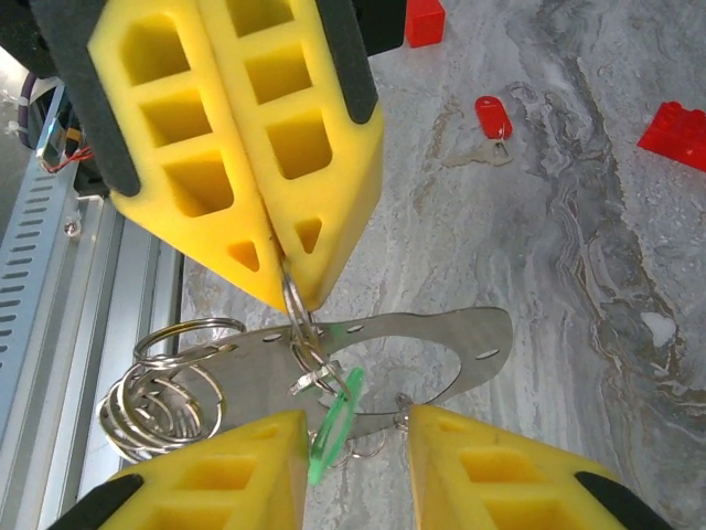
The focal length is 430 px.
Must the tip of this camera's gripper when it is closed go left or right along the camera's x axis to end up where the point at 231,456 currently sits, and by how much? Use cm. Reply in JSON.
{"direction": "left", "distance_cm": 2.2}

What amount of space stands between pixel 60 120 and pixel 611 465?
0.46 meters

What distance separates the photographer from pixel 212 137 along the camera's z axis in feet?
0.24

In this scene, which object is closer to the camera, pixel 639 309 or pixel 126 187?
pixel 126 187

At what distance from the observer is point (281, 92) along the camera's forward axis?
0.08 metres

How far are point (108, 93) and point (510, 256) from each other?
0.842ft

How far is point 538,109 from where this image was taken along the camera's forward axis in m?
0.35

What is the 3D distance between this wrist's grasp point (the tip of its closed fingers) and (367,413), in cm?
15.4

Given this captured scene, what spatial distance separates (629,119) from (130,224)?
0.39 m

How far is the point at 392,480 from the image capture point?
0.22 meters

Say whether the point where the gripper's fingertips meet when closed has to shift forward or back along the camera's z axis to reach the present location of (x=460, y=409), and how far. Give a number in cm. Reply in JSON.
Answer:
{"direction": "forward", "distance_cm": 14.7}

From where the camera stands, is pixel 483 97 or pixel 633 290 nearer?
pixel 633 290

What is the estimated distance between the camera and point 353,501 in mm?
220

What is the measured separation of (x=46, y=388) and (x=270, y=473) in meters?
0.26

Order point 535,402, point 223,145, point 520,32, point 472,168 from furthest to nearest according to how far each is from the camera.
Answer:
point 520,32 > point 472,168 > point 535,402 > point 223,145

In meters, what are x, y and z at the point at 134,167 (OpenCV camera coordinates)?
(-0.039, -0.017, 0.076)

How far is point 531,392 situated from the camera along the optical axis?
0.795 ft

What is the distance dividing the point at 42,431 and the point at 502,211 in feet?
1.04

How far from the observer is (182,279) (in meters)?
0.29

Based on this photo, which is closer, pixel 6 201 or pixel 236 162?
pixel 236 162

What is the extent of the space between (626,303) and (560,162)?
115 millimetres

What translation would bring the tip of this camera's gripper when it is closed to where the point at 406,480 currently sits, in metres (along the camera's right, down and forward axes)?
(0.026, 0.077, 0.130)

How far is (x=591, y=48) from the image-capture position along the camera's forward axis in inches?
14.98

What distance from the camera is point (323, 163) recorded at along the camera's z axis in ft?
0.28

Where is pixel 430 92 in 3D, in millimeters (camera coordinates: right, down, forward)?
(65, -147, 364)

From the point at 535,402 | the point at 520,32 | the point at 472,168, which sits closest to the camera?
the point at 535,402

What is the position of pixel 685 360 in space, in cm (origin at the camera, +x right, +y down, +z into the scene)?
(19.1, 5.5, 24.6)
